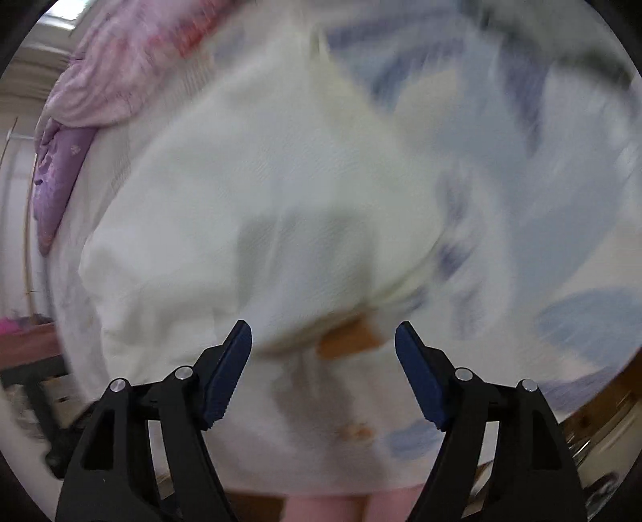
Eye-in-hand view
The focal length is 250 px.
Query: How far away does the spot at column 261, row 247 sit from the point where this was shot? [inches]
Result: 8.7
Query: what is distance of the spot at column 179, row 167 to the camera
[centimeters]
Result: 24.9
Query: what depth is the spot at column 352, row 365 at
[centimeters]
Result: 22.3
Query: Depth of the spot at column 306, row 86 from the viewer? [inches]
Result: 8.2
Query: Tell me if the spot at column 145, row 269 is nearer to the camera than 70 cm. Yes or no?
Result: yes
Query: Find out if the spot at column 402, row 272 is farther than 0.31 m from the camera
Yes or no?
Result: no
